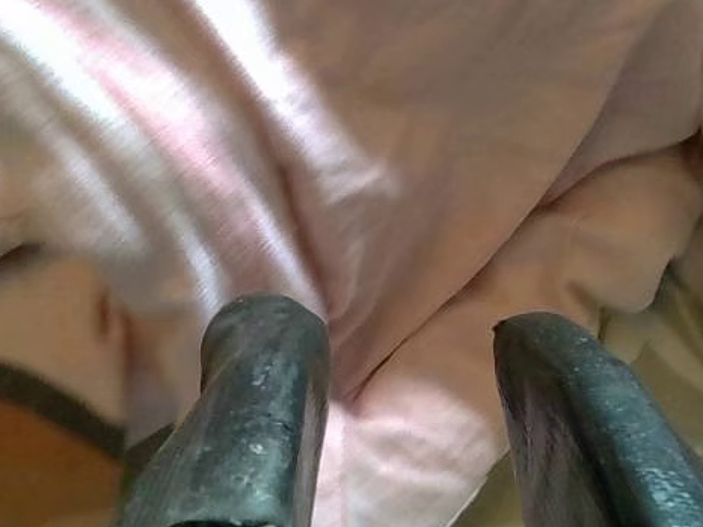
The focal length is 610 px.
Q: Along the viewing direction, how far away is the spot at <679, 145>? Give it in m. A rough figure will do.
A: Approximately 0.16 m
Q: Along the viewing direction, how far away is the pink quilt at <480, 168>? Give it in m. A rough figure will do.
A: Approximately 0.15 m
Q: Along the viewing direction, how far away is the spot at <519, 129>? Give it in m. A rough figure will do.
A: Approximately 0.15 m
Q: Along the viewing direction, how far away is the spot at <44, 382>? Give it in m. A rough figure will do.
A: Approximately 0.16 m
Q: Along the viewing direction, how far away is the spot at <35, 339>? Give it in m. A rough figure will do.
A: Approximately 0.16 m
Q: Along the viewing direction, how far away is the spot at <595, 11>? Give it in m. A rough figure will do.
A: Approximately 0.14 m
